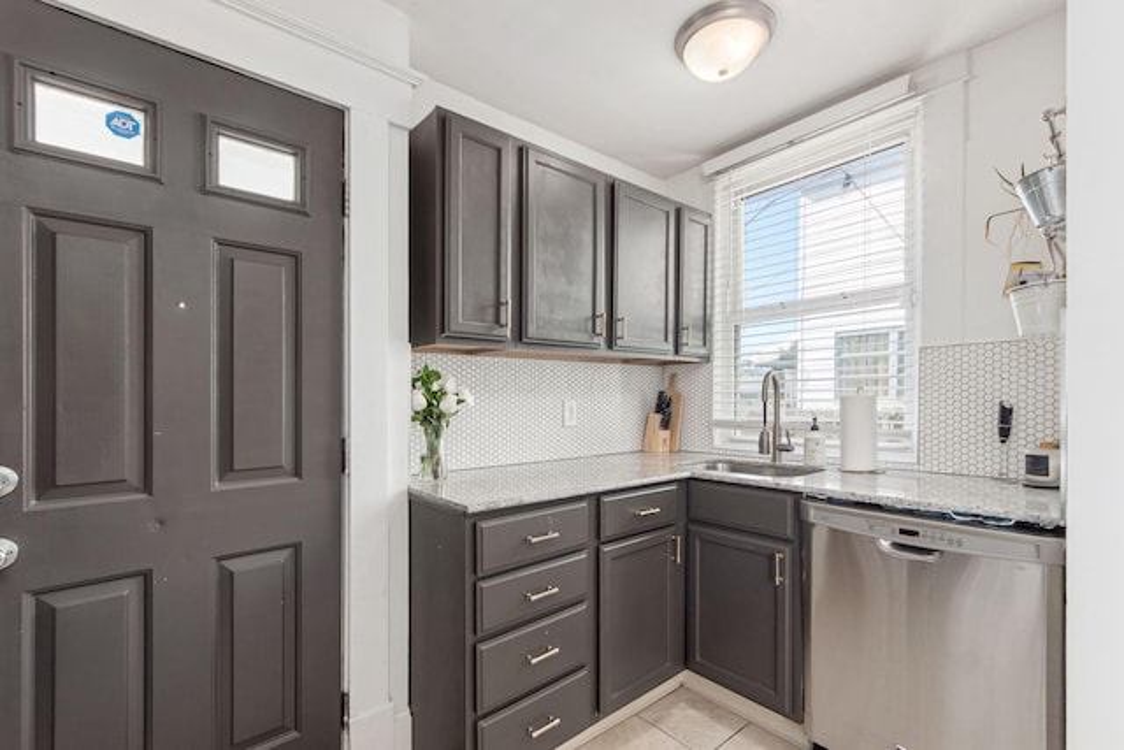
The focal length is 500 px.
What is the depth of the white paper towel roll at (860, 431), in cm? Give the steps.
Edges: (858, 390), (859, 473)
Physical size: about 35.2 cm
Size in the image = sqrt((859 - 858)^2 + (473 - 390)^2) = 83 px
Distance from the camera = focal length * physical size / size in the image = 500 * 35.2 / 83 = 212.0 cm
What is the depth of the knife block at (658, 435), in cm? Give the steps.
Edges: (656, 412), (656, 453)
Physical size: about 24.3 cm
Size in the image = 453 - 412 = 41 px
Distance from the camera = focal length * physical size / size in the image = 500 * 24.3 / 41 = 296.3 cm
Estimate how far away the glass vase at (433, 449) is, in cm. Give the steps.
Edges: (433, 425), (432, 480)
Physical size: about 21.1 cm
Size in the image = sqrt((433 - 432)^2 + (480 - 425)^2) = 55 px
Distance from the camera = focal length * physical size / size in the image = 500 * 21.1 / 55 = 191.8 cm
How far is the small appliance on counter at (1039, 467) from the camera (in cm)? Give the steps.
Edges: (1042, 441), (1042, 487)
Physical size: about 15.7 cm
Size in the image = 487 - 441 = 46 px
Distance from the camera = focal length * physical size / size in the image = 500 * 15.7 / 46 = 170.7 cm
